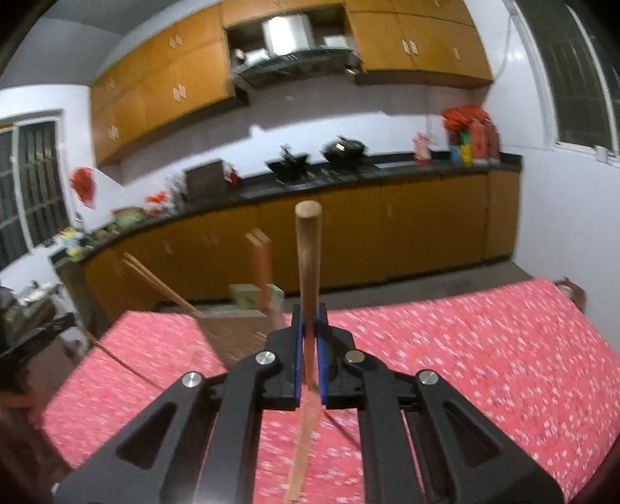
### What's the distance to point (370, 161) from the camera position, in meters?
1.794 meters.

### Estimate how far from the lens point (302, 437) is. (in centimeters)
24.0 centimeters.

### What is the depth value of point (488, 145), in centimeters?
131.3 centimeters.

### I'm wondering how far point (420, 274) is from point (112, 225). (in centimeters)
282.7 centimeters.

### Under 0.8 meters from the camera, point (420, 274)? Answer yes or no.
No.

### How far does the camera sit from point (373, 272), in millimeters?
1570 millimeters.

